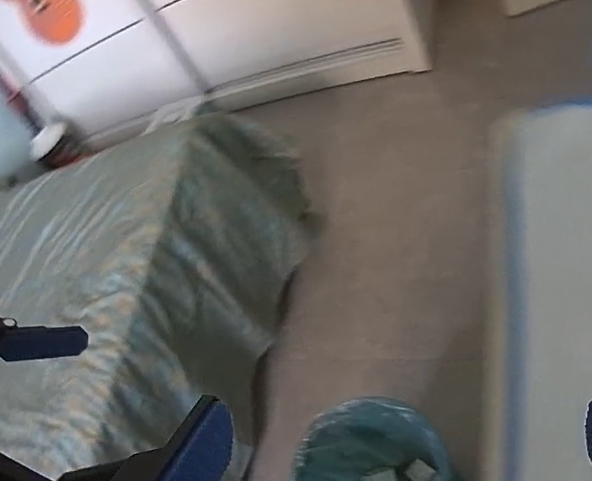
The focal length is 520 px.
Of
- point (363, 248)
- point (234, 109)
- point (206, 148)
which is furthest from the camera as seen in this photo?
point (234, 109)

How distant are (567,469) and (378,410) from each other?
1.911 ft

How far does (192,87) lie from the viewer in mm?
1842

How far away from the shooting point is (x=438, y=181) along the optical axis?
1234mm

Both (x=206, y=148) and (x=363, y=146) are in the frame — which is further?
(x=363, y=146)

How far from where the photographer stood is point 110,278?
2.826 feet

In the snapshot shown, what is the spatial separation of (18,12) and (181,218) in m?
1.382

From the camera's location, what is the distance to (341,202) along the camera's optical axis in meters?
1.337

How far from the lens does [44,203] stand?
1.183 m

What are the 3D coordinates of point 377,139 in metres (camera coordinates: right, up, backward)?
(0.223, 0.284, -1.422)

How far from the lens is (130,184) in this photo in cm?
100.6

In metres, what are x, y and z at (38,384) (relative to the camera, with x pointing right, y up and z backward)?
(-0.466, -0.239, -0.809)

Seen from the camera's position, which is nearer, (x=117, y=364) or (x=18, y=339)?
(x=18, y=339)

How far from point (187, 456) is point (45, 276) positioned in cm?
102.3

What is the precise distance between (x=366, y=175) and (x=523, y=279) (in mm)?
1157

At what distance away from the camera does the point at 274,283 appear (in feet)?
3.817

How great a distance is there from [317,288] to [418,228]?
10.86 inches

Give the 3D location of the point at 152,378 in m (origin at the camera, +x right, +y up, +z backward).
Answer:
(-0.248, -0.225, -0.829)

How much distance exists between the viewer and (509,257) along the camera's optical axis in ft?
0.749

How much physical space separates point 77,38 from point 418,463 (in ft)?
5.842

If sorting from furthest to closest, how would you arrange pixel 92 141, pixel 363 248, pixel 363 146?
pixel 92 141
pixel 363 146
pixel 363 248

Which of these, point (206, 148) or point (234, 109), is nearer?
point (206, 148)

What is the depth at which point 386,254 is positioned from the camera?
3.858 feet
